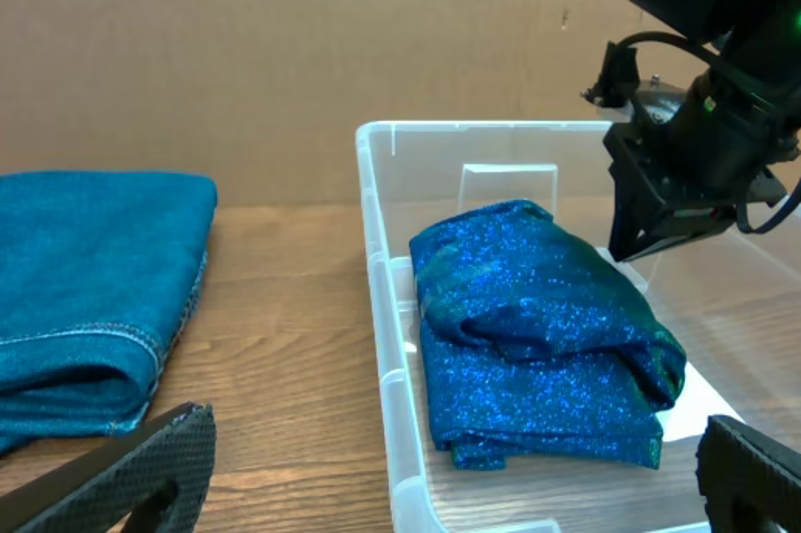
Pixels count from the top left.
From the fingertips, the distance to the towel at x=553, y=361 comes to 21 cm.
To bring the tool in line with the denim at x=82, y=244, nudge it left.
The denim at x=82, y=244 sits 38 cm from the camera.
